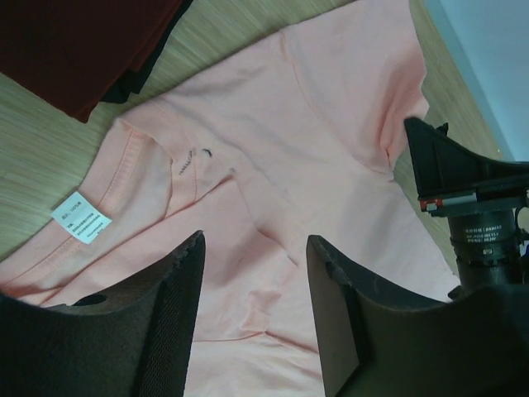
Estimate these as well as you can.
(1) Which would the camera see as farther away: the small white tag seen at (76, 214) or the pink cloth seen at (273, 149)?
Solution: The pink cloth
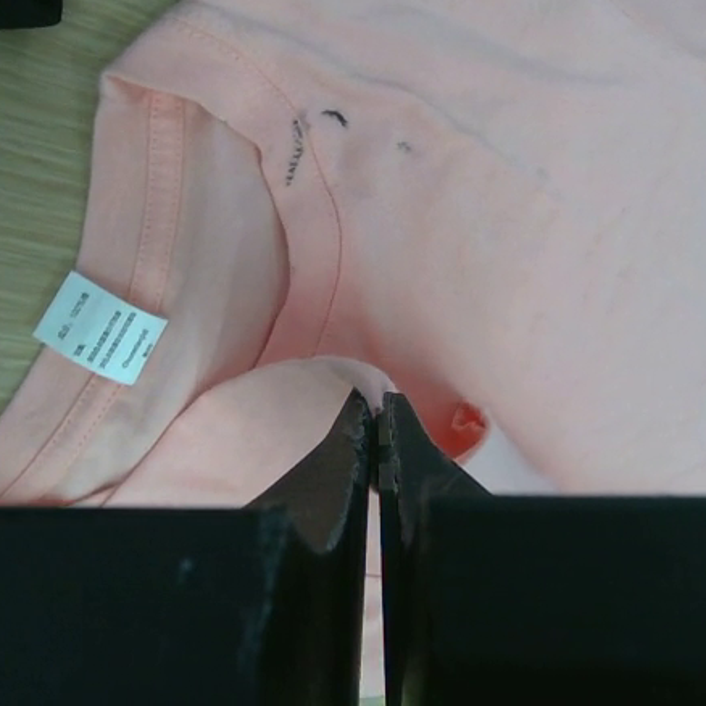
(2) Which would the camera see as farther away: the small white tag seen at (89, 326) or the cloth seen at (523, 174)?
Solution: The cloth
